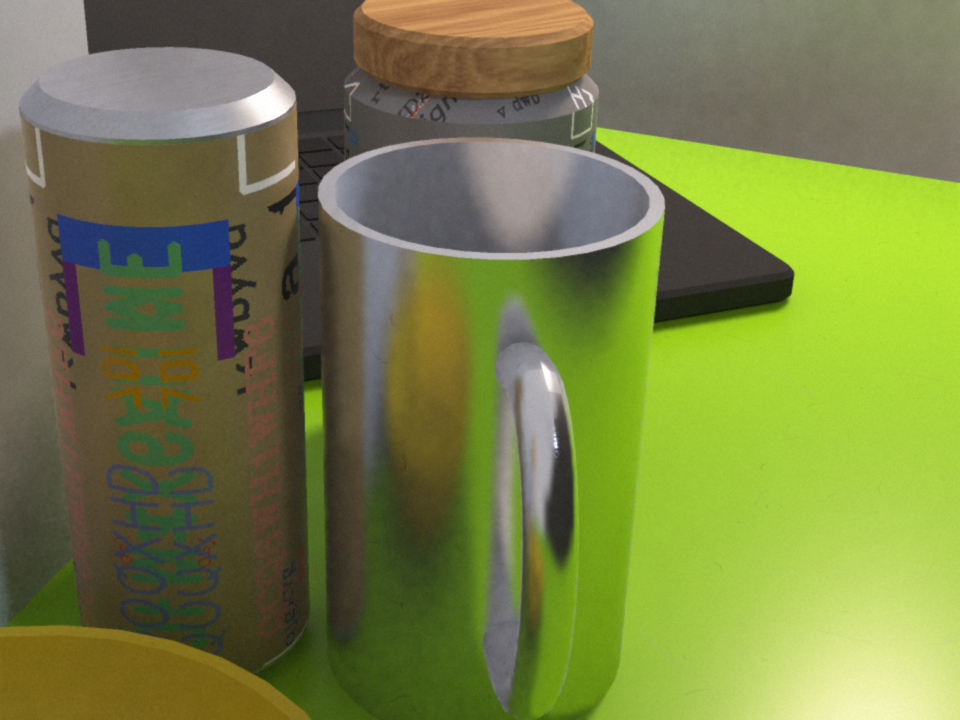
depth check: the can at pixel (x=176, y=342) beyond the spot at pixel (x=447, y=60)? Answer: Nope
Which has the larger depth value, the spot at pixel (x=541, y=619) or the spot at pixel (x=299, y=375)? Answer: The spot at pixel (x=299, y=375) lies farther out.
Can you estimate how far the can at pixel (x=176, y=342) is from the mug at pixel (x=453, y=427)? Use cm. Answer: That's roughly 5.6 cm.
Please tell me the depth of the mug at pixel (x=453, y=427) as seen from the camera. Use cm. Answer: 26.9 cm from the camera.
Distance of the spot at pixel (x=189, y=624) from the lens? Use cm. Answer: I'd say 30.3 cm.
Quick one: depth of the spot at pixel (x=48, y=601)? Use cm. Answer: 34.4 cm from the camera.
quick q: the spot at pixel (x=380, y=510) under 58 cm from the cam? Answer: Yep
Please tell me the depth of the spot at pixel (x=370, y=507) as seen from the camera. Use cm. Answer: 28.7 cm.
